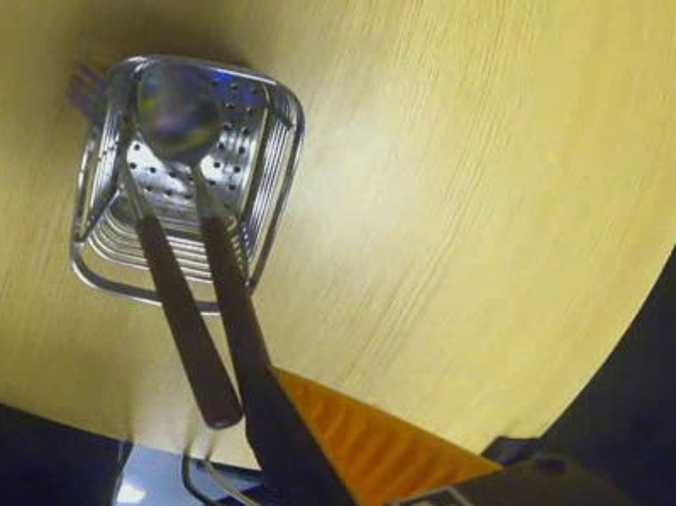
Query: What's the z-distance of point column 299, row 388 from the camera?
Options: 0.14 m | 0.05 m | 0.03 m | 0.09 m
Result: 0.14 m
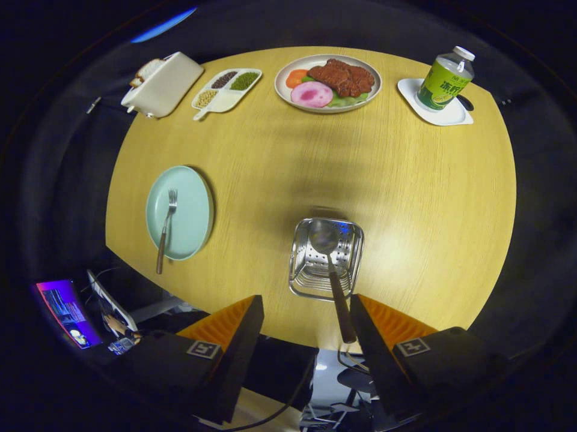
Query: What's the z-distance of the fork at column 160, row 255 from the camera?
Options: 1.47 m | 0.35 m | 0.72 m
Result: 0.35 m
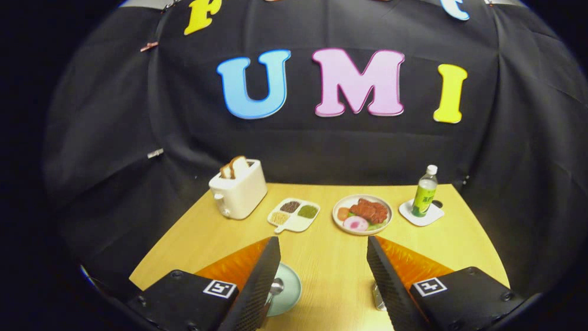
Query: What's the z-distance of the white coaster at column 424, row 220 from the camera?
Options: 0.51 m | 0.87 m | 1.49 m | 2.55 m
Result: 0.51 m
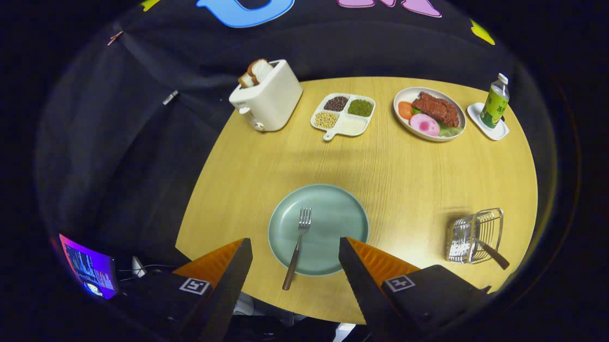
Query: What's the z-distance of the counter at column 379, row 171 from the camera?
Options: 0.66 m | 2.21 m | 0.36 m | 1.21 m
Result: 0.36 m
